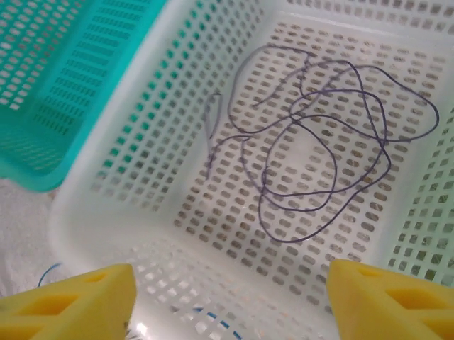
vertical aim offset for the teal basket seen at (67, 49), gripper frame:
up: 6 centimeters
claw tip to the white basket seen at (136, 203) distance:
18 centimeters
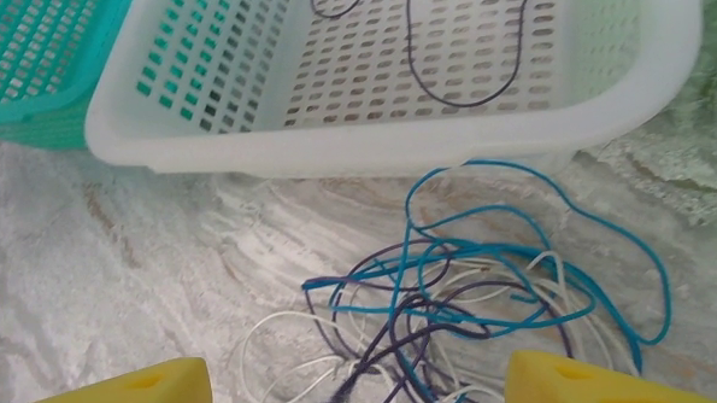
vertical aim offset for the white basket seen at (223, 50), gripper frame:
up: 3 centimeters
